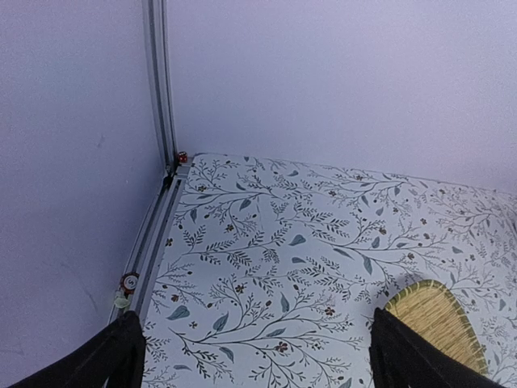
Prompt: sideways move needed to align with the yellow woven tray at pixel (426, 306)? In cm, please. Digits only. Use signs: + is left.
Response: -27.6

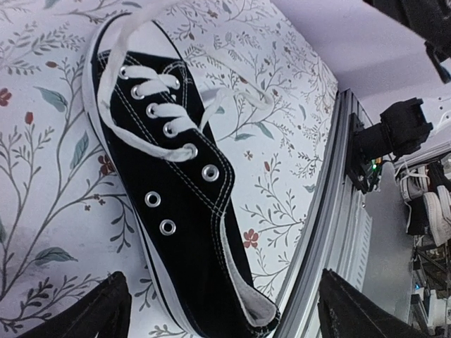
Prompt: sideways move needed to align with the shoe at pixel (148, 115)? In cm, please. Digits only. Positive means left.
Response: 4.6

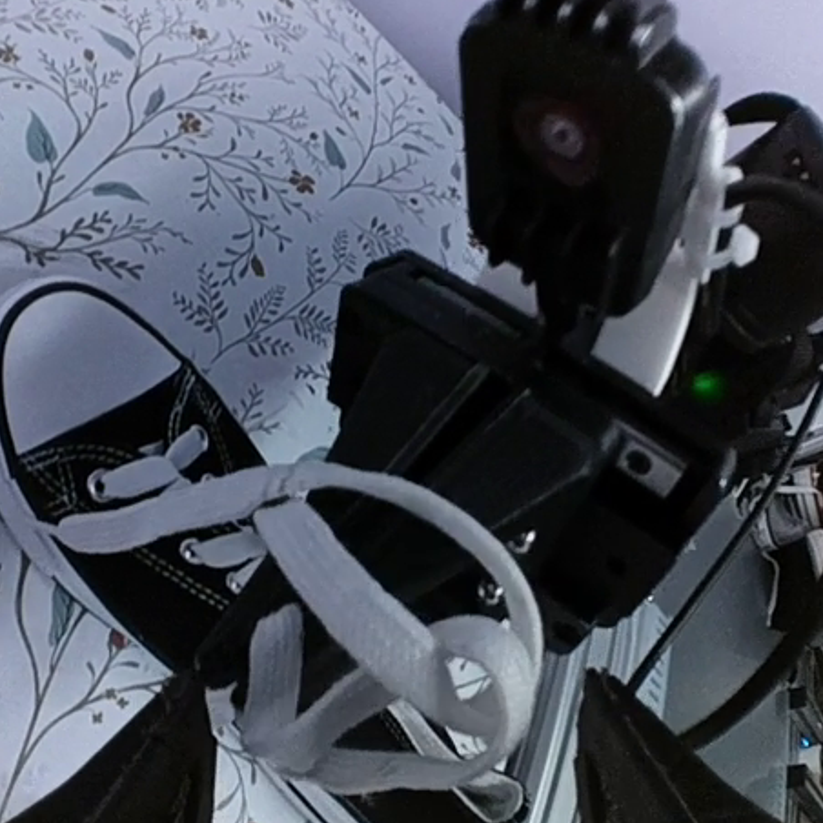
Prompt: sideways move needed to align with the sneaker at pixel (152, 470)? In cm, please. Digits only. Use signs: + is left.
Response: 7.3

